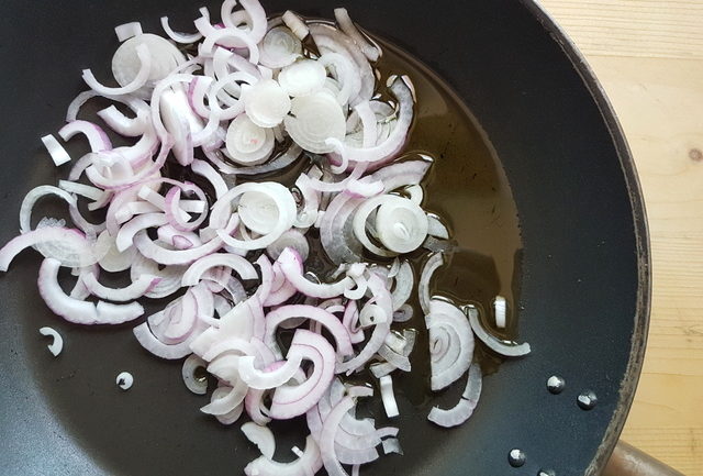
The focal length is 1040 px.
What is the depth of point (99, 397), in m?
0.37
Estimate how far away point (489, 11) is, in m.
0.37
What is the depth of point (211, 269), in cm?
37.4
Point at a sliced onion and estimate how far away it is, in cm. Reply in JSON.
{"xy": [78, 306], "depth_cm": 37.2}
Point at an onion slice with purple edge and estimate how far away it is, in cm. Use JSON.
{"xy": [377, 329], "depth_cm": 37.1}
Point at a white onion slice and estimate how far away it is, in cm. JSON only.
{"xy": [456, 342], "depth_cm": 37.5}
